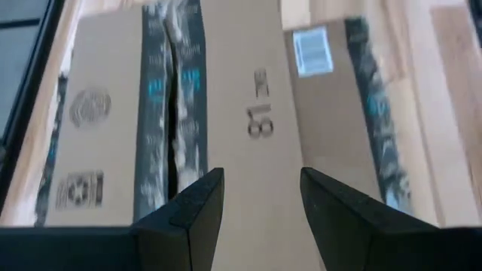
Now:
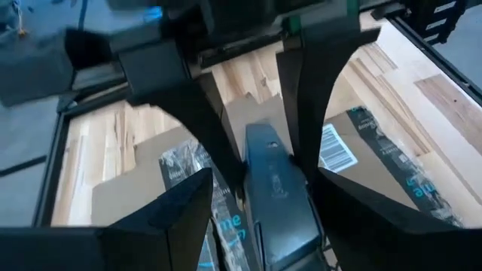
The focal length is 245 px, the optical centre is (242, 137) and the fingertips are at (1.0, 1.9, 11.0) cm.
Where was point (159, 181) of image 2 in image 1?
[139, 27]
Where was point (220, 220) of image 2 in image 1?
[182, 69]
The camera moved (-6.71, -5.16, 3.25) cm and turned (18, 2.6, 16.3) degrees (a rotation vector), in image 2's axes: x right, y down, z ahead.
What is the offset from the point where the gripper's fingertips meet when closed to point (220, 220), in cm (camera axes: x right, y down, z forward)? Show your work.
In image 1: (182, 69)
Lens distortion: small
Corrected for the turn = (182, 69) rotated by (-18, -2.6, -16.3) degrees = (166, 167)
Parallax in x = 166 - 220 = -54 px
Pixels from centre = 166 - 242 = -76 px
Depth = (focal length * move right - pixels from centre * move ahead) / parallax = (245 * (-6.71) - (-76) * 3.25) / (-54) = (-1643.95 - (-247)) / (-54) = -1396.95 / (-54) = 25.9 cm
Right of the camera = (x - centre x) * depth / focal length = (220 - 242) * 25.9 / 245 = -2.3 cm
Down from the camera = (y - centre y) * depth / focal length = (220 - 137) * 25.9 / 245 = 8.8 cm
From the fingertips = (right, down, depth) - fingertips = (-2.3, 8.8, 25.9) - (1.0, 1.9, 11.0) = (-3.3, 6.9, 14.9) cm
Between the fingers? no
